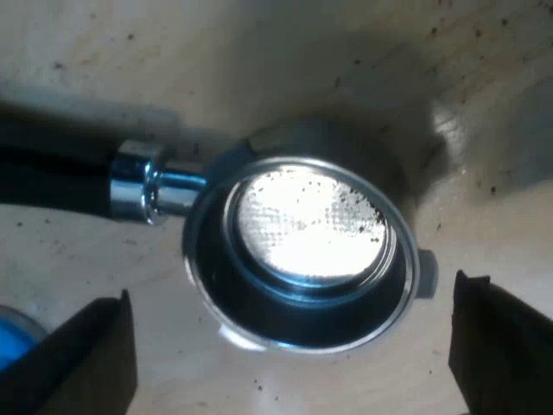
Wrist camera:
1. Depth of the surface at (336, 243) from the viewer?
14.8 centimeters
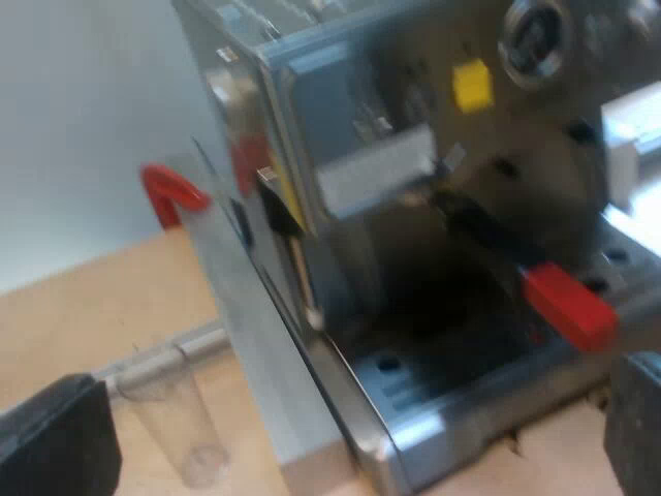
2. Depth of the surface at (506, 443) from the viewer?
48.3 centimeters
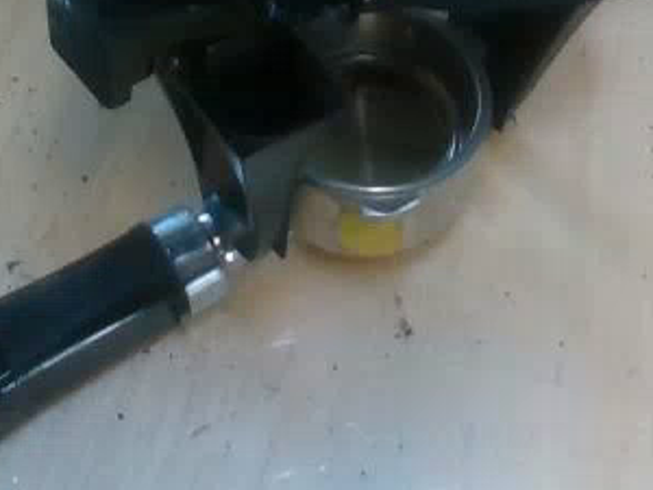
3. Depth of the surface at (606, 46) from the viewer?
37.1 centimeters
